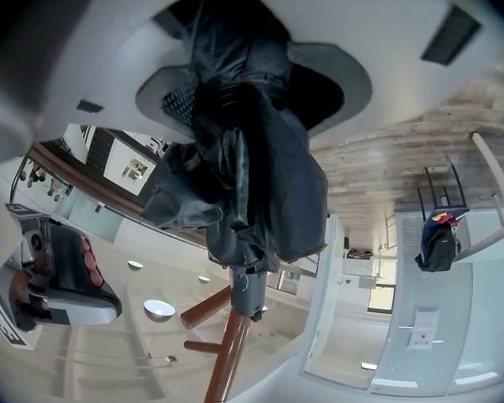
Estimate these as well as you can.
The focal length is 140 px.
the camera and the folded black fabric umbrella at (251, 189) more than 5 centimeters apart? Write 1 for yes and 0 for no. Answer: 1
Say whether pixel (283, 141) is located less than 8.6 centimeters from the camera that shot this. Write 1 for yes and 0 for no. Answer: 1
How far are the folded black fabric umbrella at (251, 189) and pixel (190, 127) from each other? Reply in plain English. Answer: I'd say 5.5 centimeters.
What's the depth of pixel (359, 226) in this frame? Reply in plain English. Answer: 221.0 centimeters.
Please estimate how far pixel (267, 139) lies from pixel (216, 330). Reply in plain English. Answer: Approximately 533.7 centimeters.
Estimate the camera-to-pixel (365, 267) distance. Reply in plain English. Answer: Depth: 303.6 centimeters.
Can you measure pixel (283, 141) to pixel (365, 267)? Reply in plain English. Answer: Estimated: 474.9 centimeters.
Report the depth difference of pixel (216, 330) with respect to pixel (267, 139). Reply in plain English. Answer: My estimate is 322.2 centimeters.
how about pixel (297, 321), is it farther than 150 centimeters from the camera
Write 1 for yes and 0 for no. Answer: 1
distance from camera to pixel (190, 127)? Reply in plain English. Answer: 7.9 centimeters.
